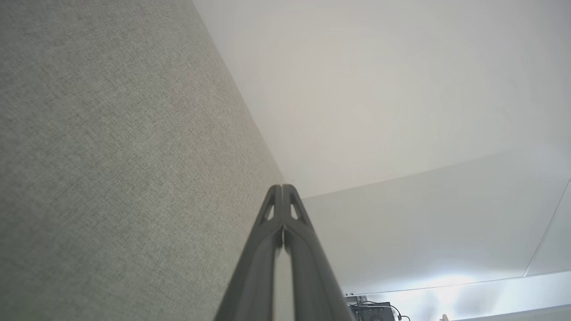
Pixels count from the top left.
distance from the point at 435,162 to the point at 143,128?
A: 500mm
B: 826mm
Answer: B: 826mm
ok so the point at 435,162 and the point at 410,113, which one is further away from the camera in this shot
A: the point at 410,113
B: the point at 435,162
Answer: B: the point at 435,162
The point at 124,35 is how far from the camera?
A: 183mm
B: 91mm
Answer: A: 183mm
